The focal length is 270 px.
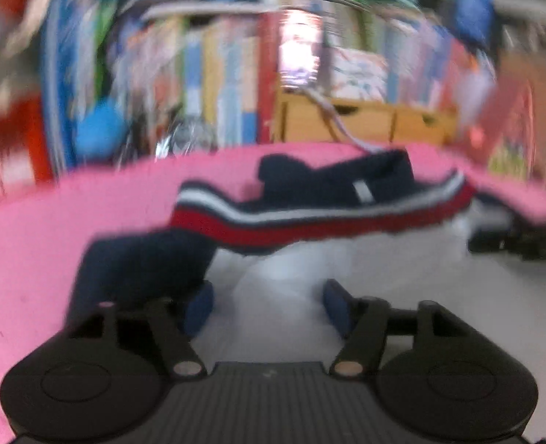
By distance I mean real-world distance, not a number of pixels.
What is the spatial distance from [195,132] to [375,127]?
0.326 meters

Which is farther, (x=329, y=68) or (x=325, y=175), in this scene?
(x=329, y=68)

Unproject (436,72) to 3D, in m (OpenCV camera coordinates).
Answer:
(0.395, -0.359, 0.500)

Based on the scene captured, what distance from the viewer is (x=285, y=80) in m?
0.409

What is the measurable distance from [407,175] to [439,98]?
45.6cm

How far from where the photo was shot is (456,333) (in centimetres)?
6.6

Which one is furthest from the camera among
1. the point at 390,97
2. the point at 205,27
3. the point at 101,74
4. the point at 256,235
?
the point at 390,97

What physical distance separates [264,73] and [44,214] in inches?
14.44

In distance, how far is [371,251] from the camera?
0.167m

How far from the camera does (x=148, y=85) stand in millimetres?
336

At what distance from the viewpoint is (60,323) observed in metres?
0.131

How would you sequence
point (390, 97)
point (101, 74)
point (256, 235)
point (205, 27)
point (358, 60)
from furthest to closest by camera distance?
point (390, 97)
point (358, 60)
point (205, 27)
point (101, 74)
point (256, 235)

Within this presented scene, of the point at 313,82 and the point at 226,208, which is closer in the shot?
the point at 226,208

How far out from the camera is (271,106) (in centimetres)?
40.6

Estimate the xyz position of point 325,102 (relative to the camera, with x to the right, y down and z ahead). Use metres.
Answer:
(0.085, -0.193, 0.409)

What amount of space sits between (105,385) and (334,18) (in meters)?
0.575

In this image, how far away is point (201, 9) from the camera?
0.299 metres

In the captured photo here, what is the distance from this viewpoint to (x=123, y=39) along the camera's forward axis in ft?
0.910

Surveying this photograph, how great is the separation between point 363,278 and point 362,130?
389 mm

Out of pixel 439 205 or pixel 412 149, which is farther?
pixel 412 149

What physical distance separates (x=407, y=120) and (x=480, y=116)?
21.2 centimetres

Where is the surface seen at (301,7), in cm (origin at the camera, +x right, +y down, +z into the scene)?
(5.1, -37.6, 37.2)

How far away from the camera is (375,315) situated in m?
0.082
